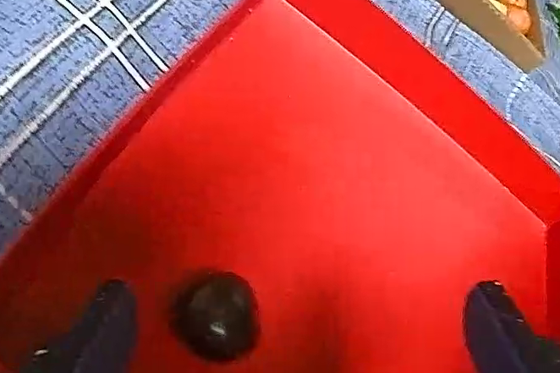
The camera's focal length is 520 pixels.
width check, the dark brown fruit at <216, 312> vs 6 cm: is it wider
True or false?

false

